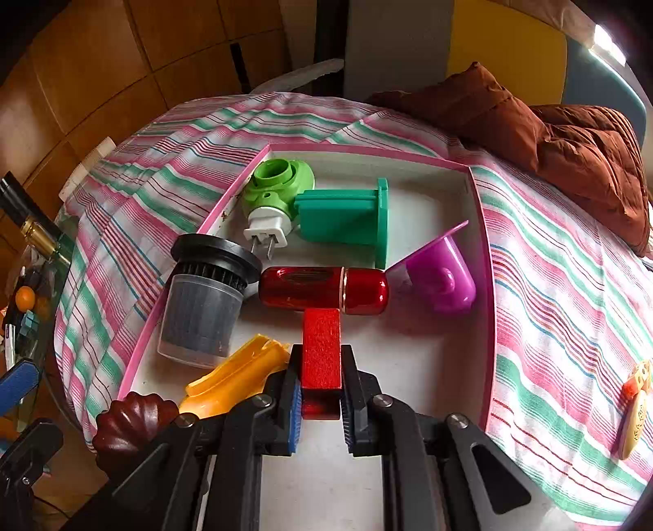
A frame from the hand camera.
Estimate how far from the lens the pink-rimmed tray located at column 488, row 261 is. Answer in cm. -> Maybe 12.4 cm.
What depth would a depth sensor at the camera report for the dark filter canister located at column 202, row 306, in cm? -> The camera is 11.6 cm from the dark filter canister located at column 202, row 306.
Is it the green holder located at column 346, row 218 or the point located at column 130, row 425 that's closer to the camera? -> The point located at column 130, row 425, it seems.
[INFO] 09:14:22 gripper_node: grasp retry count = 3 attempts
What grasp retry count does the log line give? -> 3 attempts
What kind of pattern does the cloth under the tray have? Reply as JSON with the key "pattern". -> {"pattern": "striped"}
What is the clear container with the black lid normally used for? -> Holding or storing things
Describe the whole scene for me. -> A white tray with a pink rim sits on a striped cloth, holding a mix of colourful items such as a clear container with a black lid, a shiny red cylinder and some plastic pieces. A black gripper reaches in from the bottom, with a red block at its jaws. A puffy brown item lies on the cloth behind the tray, and there is brown tiling at the upper left.
